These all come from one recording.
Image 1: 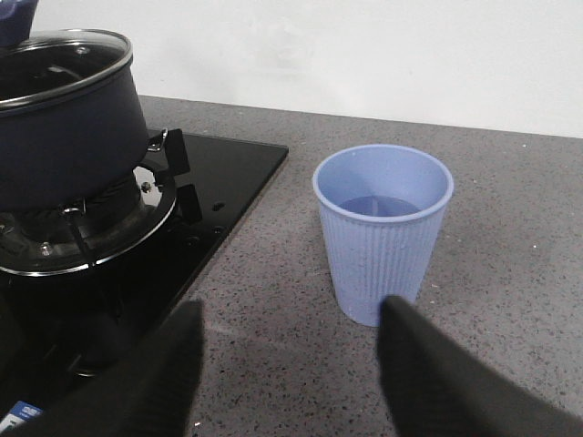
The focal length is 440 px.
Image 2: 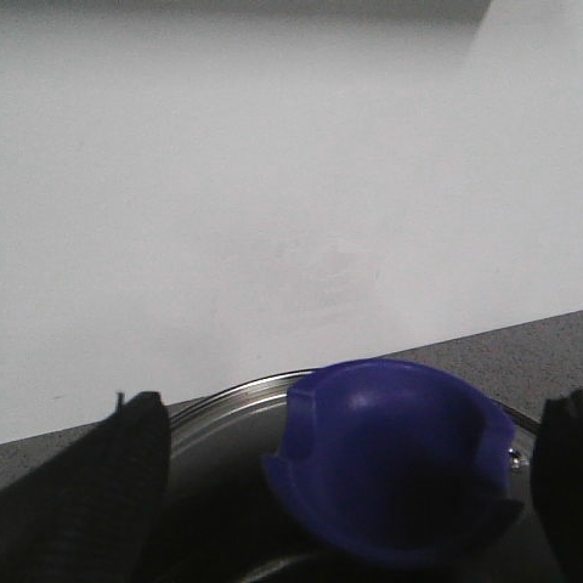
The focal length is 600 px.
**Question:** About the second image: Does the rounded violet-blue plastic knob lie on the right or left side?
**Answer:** right

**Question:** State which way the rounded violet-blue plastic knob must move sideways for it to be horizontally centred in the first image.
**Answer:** right

